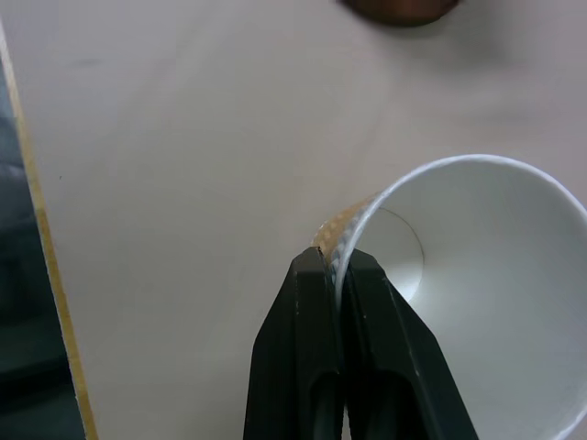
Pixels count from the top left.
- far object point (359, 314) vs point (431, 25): point (431, 25)
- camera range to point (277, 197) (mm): 181
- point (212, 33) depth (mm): 169
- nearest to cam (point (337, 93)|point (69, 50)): point (69, 50)
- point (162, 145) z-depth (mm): 165
